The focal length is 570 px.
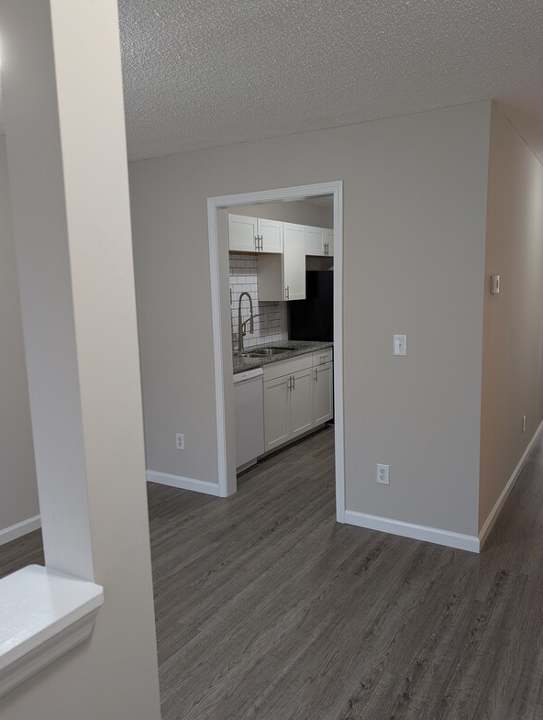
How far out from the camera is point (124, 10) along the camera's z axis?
1858 millimetres

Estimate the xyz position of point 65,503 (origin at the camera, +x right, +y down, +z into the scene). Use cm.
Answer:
(-38, 26, 105)

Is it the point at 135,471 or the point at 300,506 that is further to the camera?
the point at 300,506

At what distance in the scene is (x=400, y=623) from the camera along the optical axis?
2674 millimetres

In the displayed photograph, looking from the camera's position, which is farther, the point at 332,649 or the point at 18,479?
the point at 18,479

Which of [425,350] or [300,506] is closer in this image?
[425,350]

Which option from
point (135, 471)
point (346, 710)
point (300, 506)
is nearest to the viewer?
point (135, 471)

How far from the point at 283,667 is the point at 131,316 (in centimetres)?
191

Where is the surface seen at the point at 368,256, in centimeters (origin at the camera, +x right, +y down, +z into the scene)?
(57, -61, 340)

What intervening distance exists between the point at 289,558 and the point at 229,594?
485 millimetres

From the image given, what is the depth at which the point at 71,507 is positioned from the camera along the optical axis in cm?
104

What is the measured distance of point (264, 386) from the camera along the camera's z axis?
492cm

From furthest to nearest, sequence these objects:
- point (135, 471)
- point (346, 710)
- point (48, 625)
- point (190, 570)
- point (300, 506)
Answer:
point (300, 506) > point (190, 570) > point (346, 710) > point (135, 471) > point (48, 625)

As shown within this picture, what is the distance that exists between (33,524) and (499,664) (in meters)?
2.86

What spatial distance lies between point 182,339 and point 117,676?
3254 mm

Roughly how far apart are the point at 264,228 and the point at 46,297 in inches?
177

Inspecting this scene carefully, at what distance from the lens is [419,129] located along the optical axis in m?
3.15

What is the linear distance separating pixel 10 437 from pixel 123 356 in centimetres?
293

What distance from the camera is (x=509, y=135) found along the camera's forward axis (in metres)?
3.41

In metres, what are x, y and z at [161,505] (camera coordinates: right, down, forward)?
(-0.78, 1.04, 4.10)

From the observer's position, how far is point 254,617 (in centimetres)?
275

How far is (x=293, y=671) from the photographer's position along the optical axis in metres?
2.36

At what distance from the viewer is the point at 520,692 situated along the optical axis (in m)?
2.21
